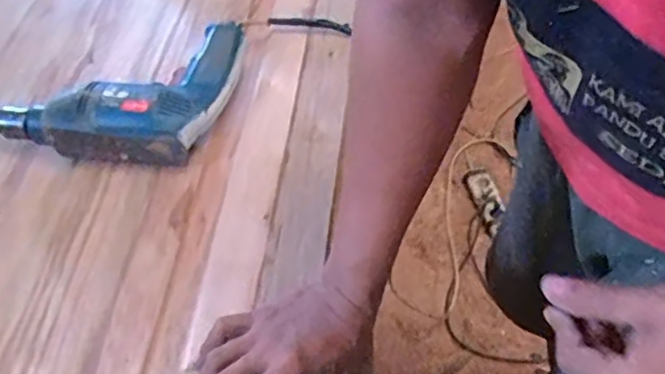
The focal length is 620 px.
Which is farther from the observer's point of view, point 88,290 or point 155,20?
point 155,20

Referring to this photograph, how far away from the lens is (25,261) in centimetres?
61.9

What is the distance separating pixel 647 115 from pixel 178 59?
628mm

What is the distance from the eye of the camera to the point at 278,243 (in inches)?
23.28

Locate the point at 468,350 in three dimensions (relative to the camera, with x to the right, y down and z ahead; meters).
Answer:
(0.325, 0.393, 1.436)

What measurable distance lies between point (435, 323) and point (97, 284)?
1.014 metres

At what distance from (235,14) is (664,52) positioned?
0.676 m

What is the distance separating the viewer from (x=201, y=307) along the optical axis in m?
0.546

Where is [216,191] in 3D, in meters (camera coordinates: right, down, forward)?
(-0.118, 0.007, 0.658)

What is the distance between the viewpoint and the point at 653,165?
326 millimetres

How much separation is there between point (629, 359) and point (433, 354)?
113.5 centimetres

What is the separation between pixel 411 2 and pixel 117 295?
382mm

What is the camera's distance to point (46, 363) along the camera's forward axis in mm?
541

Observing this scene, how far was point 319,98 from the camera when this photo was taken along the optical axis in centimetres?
71.3

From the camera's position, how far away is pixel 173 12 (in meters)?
0.873

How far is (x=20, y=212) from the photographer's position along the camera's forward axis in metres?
0.665

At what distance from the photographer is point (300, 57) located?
782 millimetres

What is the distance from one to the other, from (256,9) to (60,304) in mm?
467

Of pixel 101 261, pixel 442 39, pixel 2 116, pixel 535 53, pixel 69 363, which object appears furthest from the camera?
pixel 2 116

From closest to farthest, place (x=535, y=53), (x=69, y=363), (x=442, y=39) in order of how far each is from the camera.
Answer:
(x=535, y=53) < (x=442, y=39) < (x=69, y=363)

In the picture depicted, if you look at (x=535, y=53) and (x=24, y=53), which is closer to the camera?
(x=535, y=53)

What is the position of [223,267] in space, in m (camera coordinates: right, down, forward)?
(-0.098, 0.075, 0.575)

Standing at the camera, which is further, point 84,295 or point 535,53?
point 84,295
